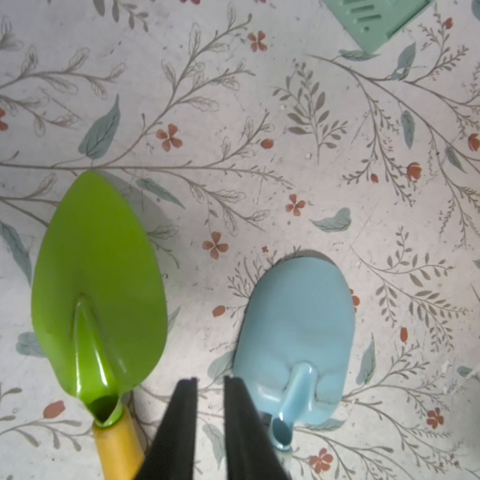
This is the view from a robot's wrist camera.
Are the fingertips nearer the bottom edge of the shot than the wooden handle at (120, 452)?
no

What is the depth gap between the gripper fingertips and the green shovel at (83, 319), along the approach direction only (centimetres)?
roughly 2.4 centimetres

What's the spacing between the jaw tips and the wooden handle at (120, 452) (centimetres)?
roughly 5.8 centimetres

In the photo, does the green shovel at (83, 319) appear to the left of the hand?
yes

